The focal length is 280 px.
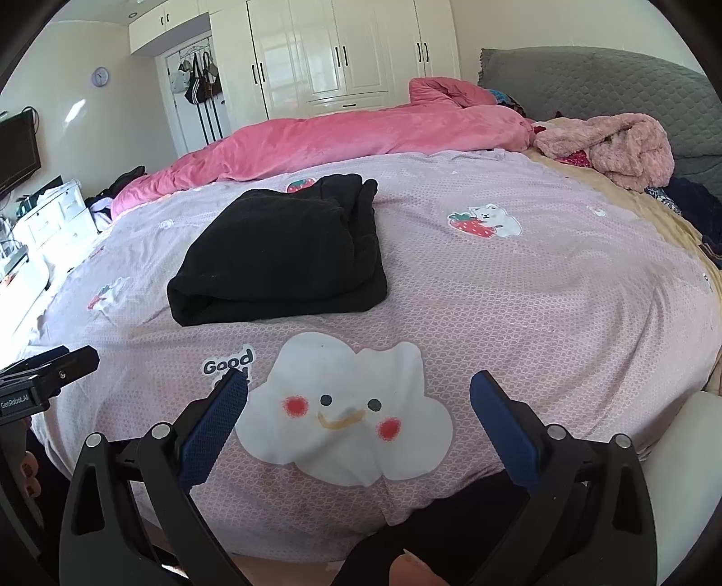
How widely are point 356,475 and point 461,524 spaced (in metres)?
0.07

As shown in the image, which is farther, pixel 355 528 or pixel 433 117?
pixel 433 117

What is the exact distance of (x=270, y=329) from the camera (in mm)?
203

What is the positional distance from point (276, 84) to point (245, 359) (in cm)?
283.3

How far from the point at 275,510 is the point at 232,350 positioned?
12.5cm

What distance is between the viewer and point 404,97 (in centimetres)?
220.8

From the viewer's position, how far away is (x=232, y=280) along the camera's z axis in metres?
0.21

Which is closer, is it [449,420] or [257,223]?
[449,420]

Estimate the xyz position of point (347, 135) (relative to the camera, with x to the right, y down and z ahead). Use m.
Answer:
(-0.025, -0.348, 0.525)

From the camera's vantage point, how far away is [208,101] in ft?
7.69

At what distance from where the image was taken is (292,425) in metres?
0.15

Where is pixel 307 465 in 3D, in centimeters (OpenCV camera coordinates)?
(-2.9, 9.6, 13.4)

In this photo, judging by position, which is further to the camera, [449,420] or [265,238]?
[265,238]

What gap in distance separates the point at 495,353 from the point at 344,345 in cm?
10.0

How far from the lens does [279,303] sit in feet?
0.70

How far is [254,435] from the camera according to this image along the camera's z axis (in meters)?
0.15

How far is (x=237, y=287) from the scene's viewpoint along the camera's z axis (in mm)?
205
